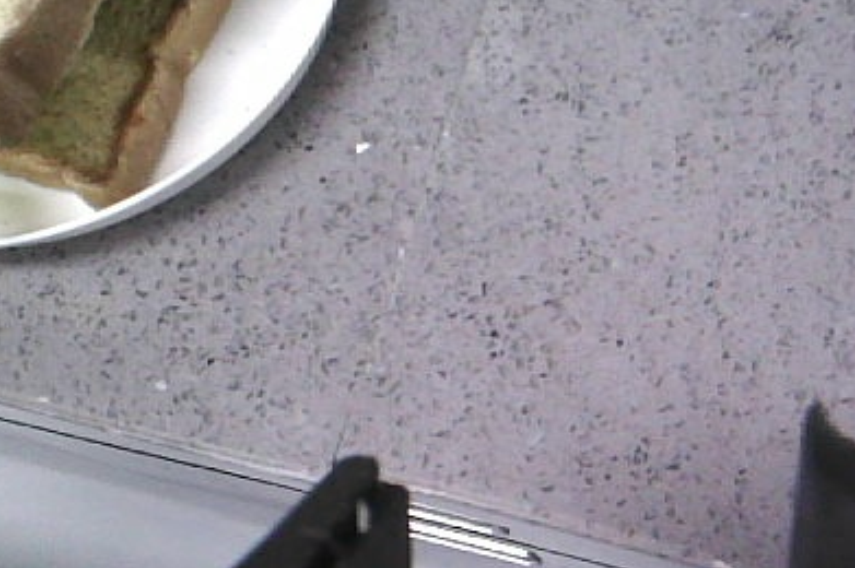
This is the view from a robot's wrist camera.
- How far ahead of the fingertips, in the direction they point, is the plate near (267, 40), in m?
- approx. 0.197 meters
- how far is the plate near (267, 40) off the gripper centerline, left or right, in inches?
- left: 3.5 inches
